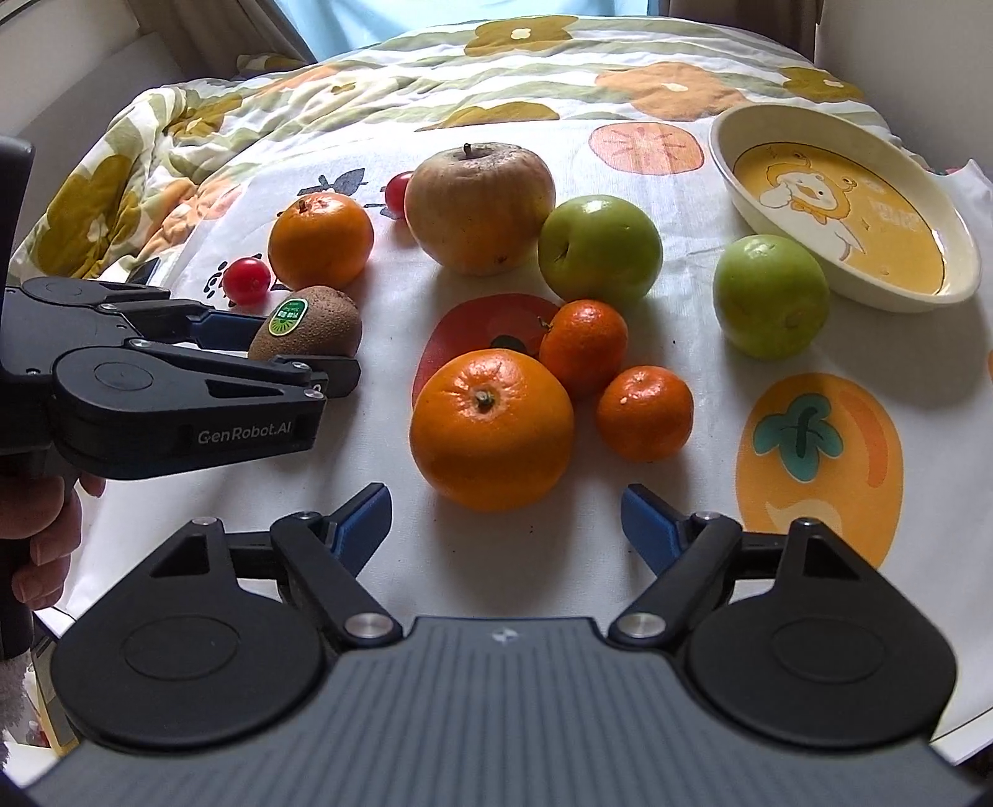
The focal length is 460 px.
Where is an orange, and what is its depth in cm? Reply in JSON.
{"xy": [491, 424], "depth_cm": 14.3}
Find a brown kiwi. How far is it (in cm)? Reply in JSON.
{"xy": [318, 320], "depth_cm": 19.0}
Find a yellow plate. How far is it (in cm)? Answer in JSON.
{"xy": [805, 175], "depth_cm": 24.4}
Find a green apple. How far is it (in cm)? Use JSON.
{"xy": [597, 244], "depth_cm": 17.7}
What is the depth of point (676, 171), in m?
0.26
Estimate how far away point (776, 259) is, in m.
0.16
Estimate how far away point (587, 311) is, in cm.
17.0
